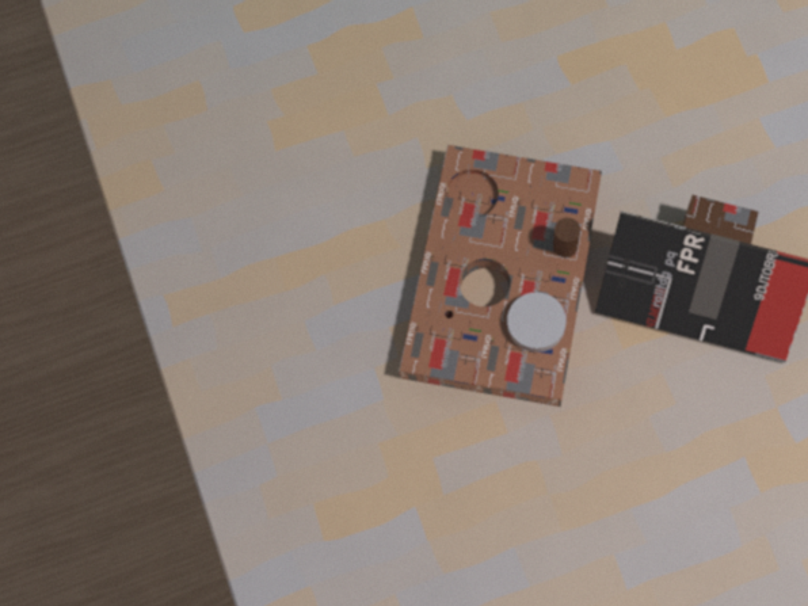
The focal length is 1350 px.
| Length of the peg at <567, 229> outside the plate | 1.3in |
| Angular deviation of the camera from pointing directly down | 19° |
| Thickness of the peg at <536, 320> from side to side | 1.7in |
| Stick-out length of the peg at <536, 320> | 0.4in |
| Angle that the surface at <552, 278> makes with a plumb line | 90° |
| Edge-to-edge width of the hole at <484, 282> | 1.5in |
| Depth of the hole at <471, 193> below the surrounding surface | 0.3in |
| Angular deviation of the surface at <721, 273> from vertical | 44° |
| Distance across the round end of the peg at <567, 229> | 0.8in |
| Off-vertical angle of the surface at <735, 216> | 90° |
